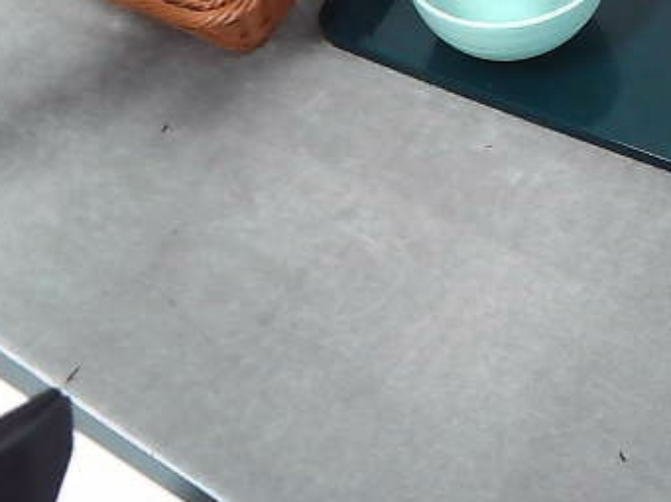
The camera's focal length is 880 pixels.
Please tell me whether pixel [427, 457] or pixel [422, 205] is farther from the camera.

Pixel [422, 205].

For this image, determine the depth of the desk seen at [343, 284].

Around 45.6 cm.

How far does pixel [536, 264] lie from the point of view of this shot?

Roughly 43.8 cm.

Depth estimate for pixel [317, 329], please.

Estimated at 44.7 cm.

Estimate the distance from the camera to pixel [481, 30].

Looks like 45.6 cm.

